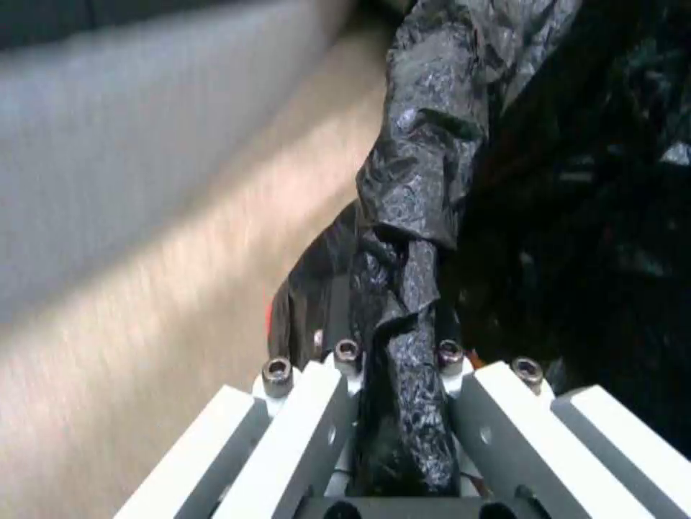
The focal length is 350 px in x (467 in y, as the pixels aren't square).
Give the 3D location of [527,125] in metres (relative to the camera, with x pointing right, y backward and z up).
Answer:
(0.086, -0.170, 0.050)

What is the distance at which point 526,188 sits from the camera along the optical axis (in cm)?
19.6

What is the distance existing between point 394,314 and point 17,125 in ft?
1.213

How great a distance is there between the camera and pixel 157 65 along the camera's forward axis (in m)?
0.387

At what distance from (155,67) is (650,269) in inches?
17.86

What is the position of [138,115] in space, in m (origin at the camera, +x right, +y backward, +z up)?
(-0.227, -0.379, 0.120)

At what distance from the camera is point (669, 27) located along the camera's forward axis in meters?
0.154

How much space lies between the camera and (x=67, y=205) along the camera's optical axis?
0.339 m

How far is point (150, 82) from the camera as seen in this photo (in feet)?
1.262

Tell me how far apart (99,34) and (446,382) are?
40.3 centimetres

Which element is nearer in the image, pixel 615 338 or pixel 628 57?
pixel 628 57

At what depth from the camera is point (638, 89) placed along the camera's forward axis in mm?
164

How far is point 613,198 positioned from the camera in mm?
189

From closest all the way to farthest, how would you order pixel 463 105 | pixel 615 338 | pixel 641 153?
pixel 463 105 → pixel 641 153 → pixel 615 338

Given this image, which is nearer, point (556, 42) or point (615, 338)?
point (556, 42)

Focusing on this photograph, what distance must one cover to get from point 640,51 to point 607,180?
0.049 meters

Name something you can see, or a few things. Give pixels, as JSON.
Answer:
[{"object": "black bag", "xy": [418, 181]}]

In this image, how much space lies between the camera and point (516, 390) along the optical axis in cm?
8.6
